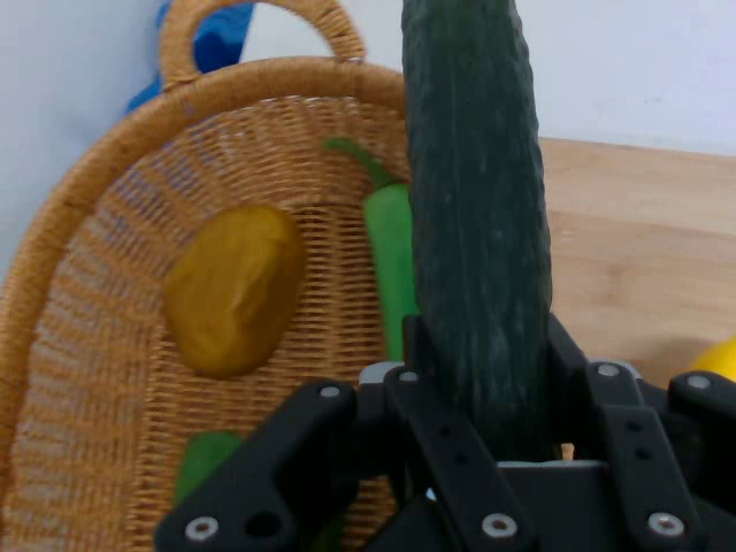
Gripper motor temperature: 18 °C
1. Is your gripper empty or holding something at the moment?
It is holding something.
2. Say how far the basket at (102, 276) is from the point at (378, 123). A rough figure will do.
172mm or so.
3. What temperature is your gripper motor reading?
My gripper motor is reading 18 °C.
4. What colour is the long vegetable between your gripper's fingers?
It is dark green.
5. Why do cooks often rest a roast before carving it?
Resting lets the juices settle so that less of them runs out when the meat is cut.
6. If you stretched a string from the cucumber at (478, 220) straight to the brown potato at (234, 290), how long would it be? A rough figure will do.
My estimate is 219mm.
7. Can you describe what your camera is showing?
My black gripper is holding a cucumber over a woven basket with a potato-like item and green vegetables in it, beside a wooden surface.
